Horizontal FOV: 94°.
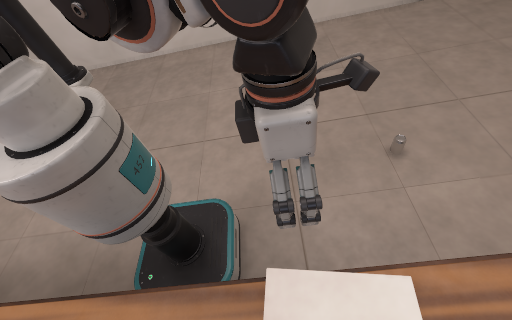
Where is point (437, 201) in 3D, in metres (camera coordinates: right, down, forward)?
(0.942, 0.215, 1.243)

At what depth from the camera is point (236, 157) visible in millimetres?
1663

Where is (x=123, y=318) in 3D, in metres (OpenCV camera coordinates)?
(-0.260, 0.311, 0.469)

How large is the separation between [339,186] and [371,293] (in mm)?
1016

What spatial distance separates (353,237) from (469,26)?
2252 mm

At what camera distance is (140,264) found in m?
1.114

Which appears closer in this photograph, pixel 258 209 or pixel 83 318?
pixel 83 318

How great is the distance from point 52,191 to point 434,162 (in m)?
1.692

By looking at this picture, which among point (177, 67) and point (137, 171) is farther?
point (177, 67)

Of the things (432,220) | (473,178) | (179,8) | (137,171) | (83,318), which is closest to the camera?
(179,8)

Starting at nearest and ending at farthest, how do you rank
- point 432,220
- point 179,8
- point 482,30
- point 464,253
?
point 179,8 < point 464,253 < point 432,220 < point 482,30

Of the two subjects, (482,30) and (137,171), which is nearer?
(137,171)

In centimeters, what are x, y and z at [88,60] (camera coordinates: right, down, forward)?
(-196.6, -116.8, 281.1)

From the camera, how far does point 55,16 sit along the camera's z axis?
243.3cm

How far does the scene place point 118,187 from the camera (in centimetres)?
56.8

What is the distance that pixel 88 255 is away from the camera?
4.633 ft

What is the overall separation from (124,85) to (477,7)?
3536mm

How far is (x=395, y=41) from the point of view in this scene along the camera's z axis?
2.149m

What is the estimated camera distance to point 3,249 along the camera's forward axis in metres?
1.545

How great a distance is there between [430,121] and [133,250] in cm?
200.2

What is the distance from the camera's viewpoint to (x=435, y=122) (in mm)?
1543

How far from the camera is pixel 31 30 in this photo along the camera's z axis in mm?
535

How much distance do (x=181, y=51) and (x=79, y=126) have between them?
262.2cm
